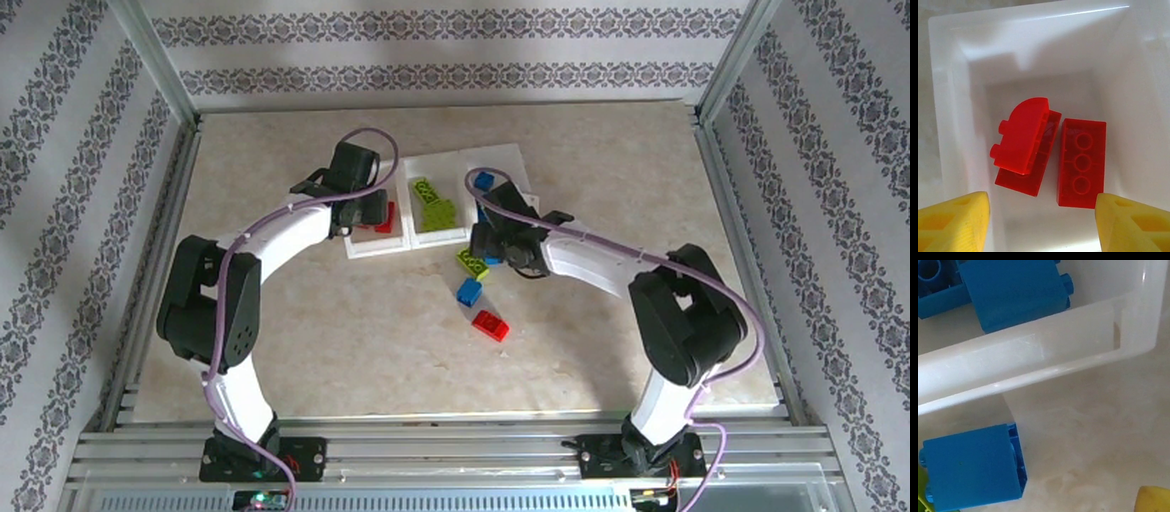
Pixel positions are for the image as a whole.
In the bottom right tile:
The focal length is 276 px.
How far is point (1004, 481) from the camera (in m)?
0.12
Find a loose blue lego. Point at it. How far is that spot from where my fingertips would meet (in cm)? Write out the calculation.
Where the fingertips would meet: pixel (1010, 500), depth ~ 9.3 cm
Loose blue lego: pixel (972, 467), depth ~ 11.7 cm
Forward = object depth - fingertip depth = 11.7 - 9.3 = 2.4 cm
Right of the fingertips ~ -1.6 cm
Down from the fingertips ~ -0.5 cm
Straight-line distance = sqrt(forward**2 + right**2 + down**2) = sqrt(2.4**2 + (-1.6)**2 + (-0.5)**2) = 2.9 cm
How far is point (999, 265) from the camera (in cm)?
11.8
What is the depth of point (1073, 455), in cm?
14.2
